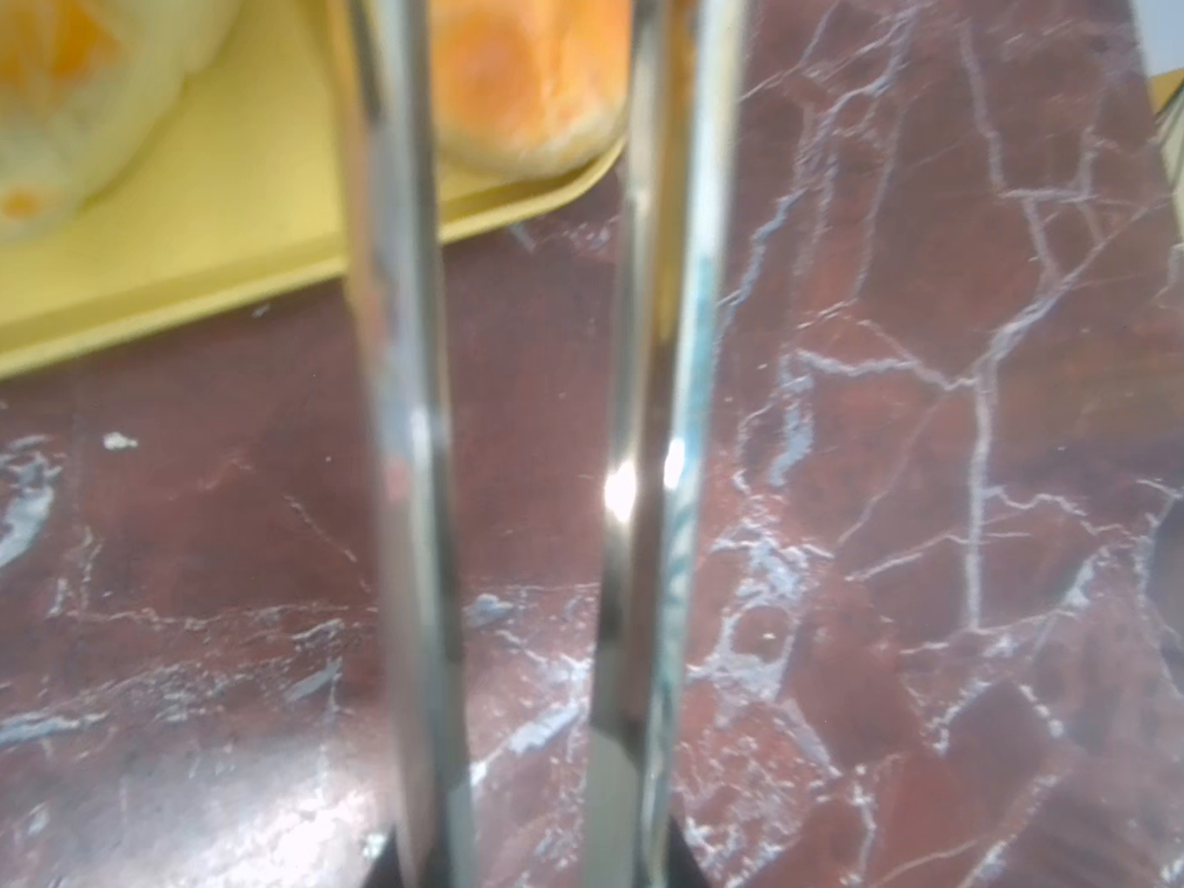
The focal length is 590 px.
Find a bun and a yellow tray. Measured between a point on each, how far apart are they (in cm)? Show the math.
Bun: pixel (524, 64), depth ≈ 10.9 cm
Yellow tray: pixel (161, 263), depth ≈ 12.0 cm
Offset across the image ≈ 8.0 cm
Depth offset = 12.0 - 10.9 = 1.1 cm
Total distance = √(offset across the image² + depth offset²) = √(8.0² + 1.1²) = 8.1 cm
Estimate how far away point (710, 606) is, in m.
0.165
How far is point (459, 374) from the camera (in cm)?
14.3
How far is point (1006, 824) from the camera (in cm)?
20.2
